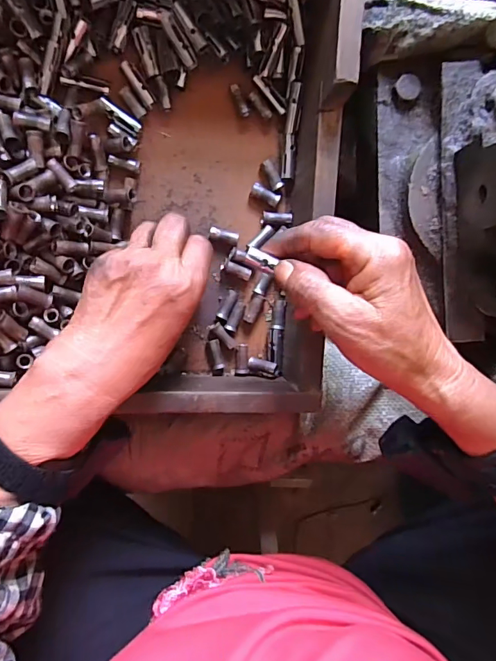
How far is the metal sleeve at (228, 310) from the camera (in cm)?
37.0
